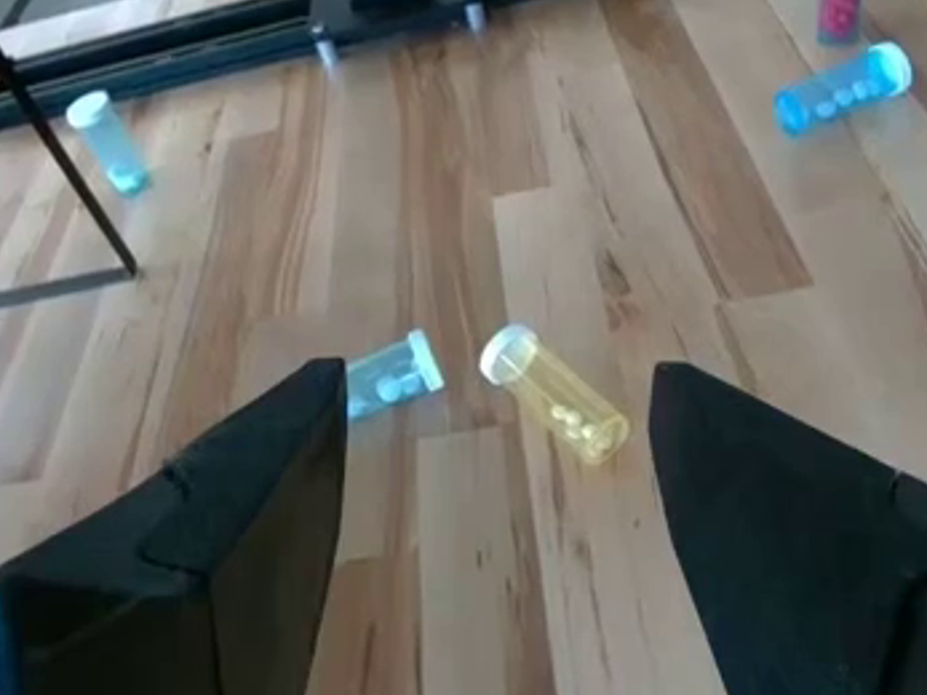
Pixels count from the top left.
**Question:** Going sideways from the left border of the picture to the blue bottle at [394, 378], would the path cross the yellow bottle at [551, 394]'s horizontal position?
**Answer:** no

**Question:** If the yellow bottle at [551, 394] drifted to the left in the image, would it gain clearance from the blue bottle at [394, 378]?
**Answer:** no

